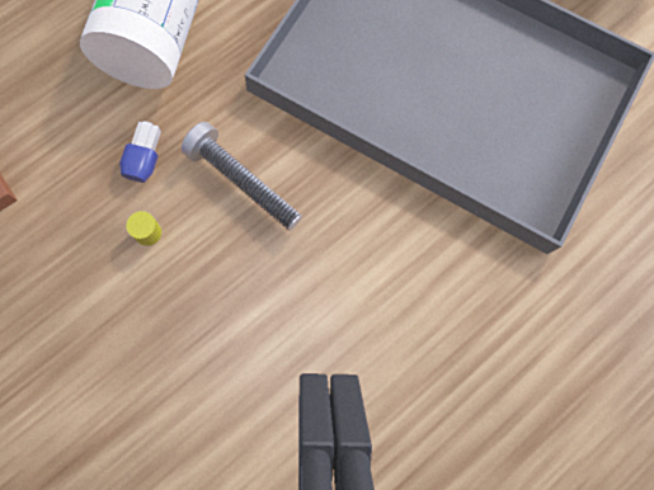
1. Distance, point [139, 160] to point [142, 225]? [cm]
3.9
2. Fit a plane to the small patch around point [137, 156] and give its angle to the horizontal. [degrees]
1
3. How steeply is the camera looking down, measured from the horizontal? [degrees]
75
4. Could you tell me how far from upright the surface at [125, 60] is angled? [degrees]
0
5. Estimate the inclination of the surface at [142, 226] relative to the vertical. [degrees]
90
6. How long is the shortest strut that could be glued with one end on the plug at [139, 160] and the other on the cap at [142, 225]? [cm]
2.1
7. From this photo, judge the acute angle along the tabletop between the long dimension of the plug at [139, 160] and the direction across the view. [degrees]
77
